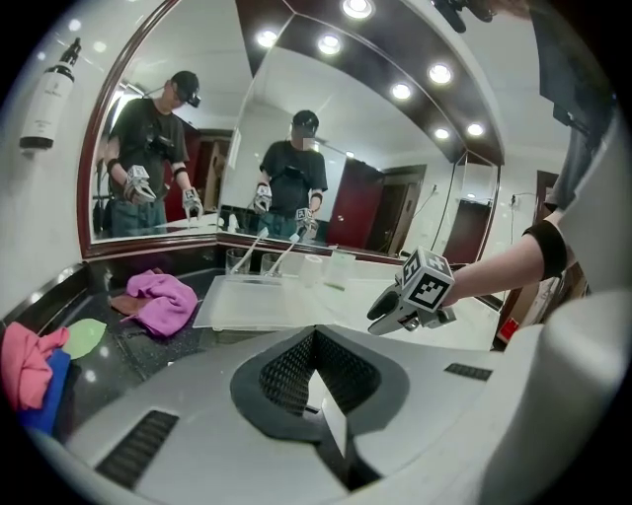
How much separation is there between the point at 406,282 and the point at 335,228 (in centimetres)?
193.8

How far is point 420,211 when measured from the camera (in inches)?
57.25

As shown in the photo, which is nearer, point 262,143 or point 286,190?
point 286,190

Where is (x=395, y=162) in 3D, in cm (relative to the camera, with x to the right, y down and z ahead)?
(117.3, -123.2, 176.0)

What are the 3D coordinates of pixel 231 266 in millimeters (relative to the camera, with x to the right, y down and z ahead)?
(-247, 53, 424)

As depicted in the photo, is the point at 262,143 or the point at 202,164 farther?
the point at 202,164

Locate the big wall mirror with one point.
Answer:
[296,129]

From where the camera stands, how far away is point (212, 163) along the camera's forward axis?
1913mm

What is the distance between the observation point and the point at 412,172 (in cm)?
156.3

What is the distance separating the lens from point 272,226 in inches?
46.84

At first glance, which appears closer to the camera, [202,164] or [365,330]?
[365,330]

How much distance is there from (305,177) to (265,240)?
78.3cm

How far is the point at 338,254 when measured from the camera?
578 mm

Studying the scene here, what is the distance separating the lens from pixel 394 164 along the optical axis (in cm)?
179.2

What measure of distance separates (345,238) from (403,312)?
79.65 inches

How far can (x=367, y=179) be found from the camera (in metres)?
2.02

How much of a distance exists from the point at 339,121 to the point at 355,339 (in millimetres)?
1987

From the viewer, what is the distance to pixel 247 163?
4.890ft
